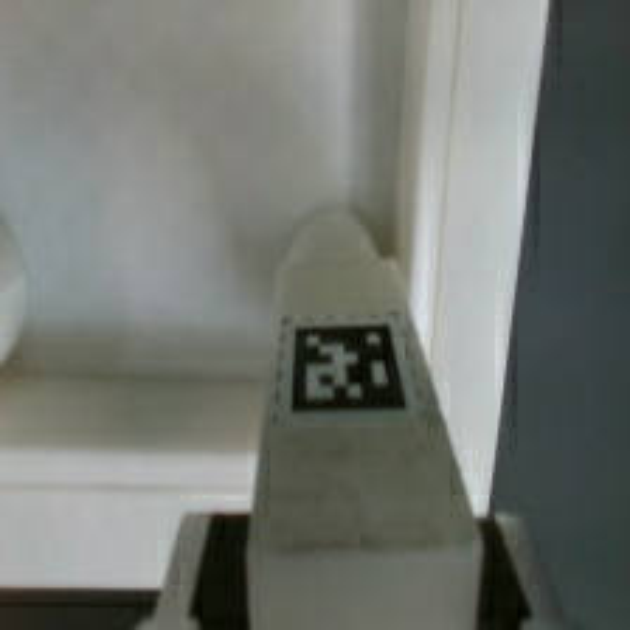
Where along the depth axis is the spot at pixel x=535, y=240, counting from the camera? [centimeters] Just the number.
15.0
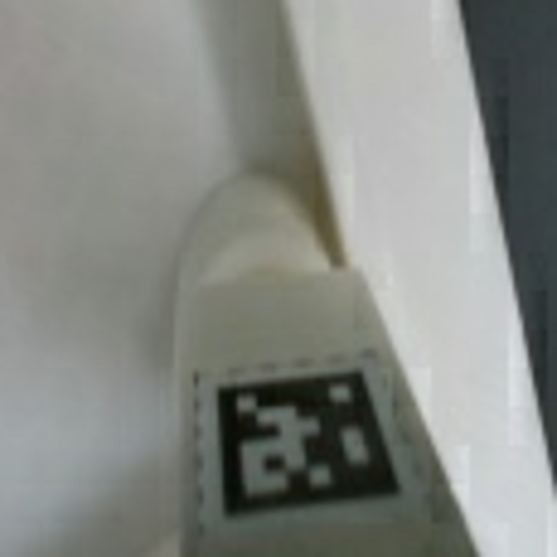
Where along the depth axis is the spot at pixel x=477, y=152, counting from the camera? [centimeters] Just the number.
13.7
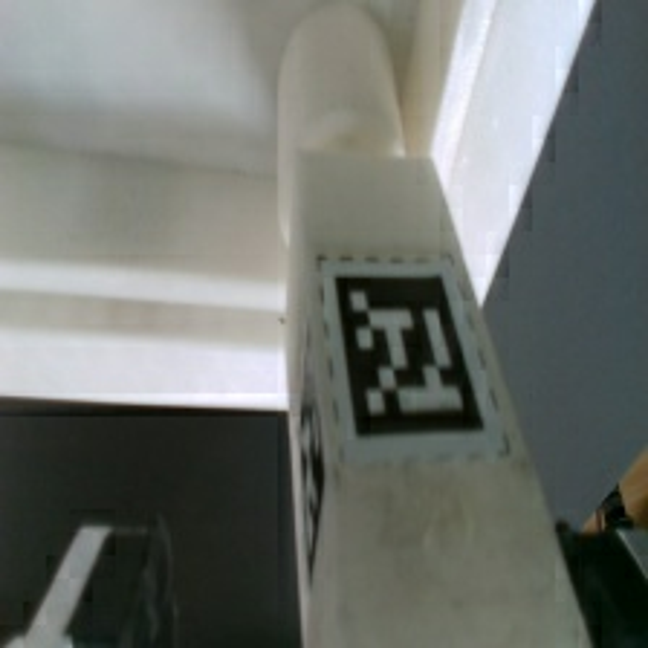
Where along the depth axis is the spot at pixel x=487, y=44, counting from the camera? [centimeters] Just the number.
9.9
